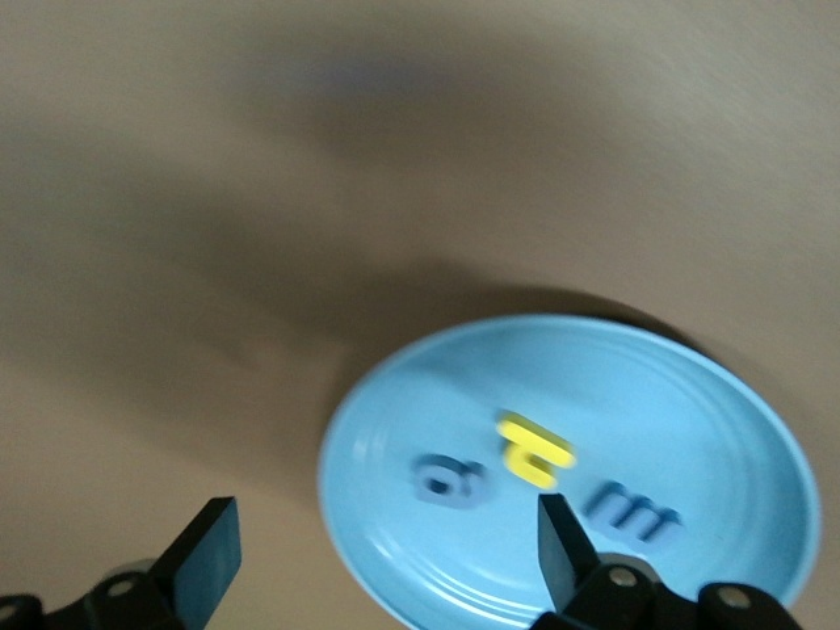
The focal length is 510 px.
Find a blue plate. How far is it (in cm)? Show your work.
Position in the image: (683, 395)
Edges: (319, 490), (800, 447)
Size in pixels = √((800 − 319)² + (490 − 447)²) = 483 px
True size ≈ 18.5 cm
Distance from the camera = focal length × true size / size in pixels = 510 × 18.5 / 483 = 19.5 cm
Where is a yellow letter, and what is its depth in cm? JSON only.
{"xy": [532, 450], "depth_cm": 21.1}
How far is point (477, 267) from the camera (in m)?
0.196
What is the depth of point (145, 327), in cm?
24.3
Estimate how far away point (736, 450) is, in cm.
19.7
